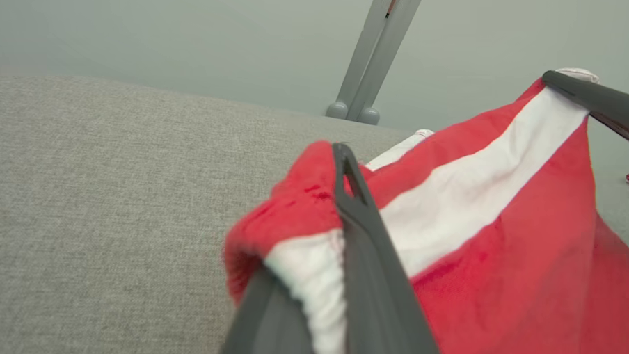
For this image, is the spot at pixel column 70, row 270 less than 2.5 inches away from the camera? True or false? False
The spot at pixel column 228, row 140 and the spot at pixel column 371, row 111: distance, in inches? About 18.3 inches
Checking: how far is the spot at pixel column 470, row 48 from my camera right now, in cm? About 59.4 centimetres
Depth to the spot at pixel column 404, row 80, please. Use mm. About 624 millimetres
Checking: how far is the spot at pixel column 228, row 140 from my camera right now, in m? About 0.242 metres
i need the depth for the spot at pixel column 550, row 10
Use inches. About 22.1 inches
